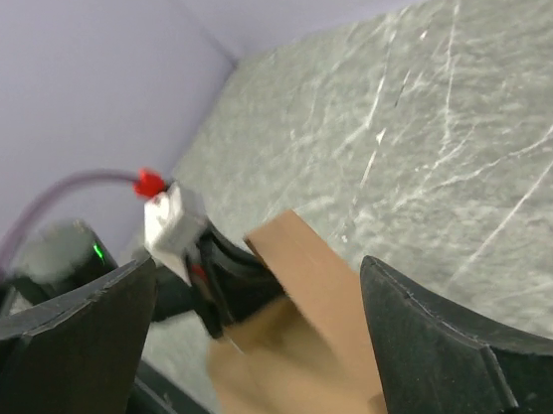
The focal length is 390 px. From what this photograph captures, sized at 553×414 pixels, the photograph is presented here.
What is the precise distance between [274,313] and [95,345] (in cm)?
34.6

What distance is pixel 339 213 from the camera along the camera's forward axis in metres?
0.514

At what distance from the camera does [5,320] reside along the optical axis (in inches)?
3.34

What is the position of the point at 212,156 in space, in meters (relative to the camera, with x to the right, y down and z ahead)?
(-0.132, -0.104, 0.806)

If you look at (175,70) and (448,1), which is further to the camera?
(175,70)

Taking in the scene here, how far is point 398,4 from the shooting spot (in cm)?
69.1

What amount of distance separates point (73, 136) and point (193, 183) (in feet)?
0.824

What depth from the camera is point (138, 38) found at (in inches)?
33.44

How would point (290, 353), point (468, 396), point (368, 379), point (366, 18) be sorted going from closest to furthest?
point (468, 396), point (368, 379), point (290, 353), point (366, 18)

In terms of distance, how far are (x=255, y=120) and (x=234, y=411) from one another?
1.753ft

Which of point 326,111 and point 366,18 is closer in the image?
point 326,111

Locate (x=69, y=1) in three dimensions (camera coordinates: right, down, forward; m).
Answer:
(-0.399, -0.396, 0.752)

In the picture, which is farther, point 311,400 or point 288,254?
point 311,400

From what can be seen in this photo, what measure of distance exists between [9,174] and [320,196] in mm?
563

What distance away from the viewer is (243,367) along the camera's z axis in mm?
444

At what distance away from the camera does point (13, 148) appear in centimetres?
69.8

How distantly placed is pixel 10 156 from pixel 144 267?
0.717 meters

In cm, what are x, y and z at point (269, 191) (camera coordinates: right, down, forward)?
(-1.2, -2.5, 63.0)

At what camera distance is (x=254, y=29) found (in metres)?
0.905

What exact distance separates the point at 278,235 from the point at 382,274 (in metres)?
0.215

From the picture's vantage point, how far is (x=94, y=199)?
2.618 feet

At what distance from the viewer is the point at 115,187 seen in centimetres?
82.7

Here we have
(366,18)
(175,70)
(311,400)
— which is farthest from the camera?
(175,70)
